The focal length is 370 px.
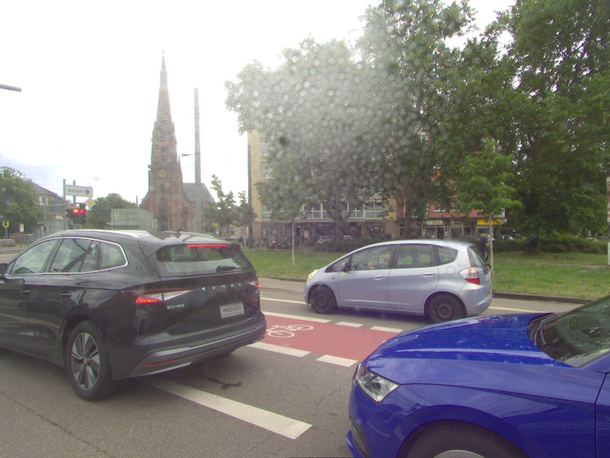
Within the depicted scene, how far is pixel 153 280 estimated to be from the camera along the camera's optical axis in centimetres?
338

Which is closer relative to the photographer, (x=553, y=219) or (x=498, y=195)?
(x=498, y=195)

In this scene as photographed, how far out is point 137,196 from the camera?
237 feet

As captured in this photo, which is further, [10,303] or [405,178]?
[405,178]

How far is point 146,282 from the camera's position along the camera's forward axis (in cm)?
339

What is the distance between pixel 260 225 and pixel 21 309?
47088 mm

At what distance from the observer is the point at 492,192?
12707mm

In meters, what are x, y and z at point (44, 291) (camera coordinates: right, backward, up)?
(-2.73, -4.09, -0.63)

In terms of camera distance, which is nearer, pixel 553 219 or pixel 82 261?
pixel 82 261

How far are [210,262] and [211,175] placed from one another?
2597cm

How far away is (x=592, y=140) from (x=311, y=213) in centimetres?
3348

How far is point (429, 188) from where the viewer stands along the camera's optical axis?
3126cm

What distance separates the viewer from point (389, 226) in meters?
50.7

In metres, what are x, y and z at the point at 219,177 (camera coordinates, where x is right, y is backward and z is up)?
(-6.52, -29.24, 3.81)

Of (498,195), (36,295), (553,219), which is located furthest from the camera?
(553,219)

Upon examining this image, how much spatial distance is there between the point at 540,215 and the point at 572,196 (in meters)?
2.13

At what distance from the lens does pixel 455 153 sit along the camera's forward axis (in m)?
21.8

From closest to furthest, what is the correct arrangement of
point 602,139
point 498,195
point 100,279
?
point 100,279 → point 498,195 → point 602,139

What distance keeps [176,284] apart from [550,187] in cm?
2763

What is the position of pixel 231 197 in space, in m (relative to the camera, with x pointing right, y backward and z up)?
(-5.62, -29.40, 2.35)

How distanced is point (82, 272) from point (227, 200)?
83.7ft

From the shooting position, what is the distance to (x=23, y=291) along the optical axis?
4.41 m

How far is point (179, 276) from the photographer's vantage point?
3.59 metres
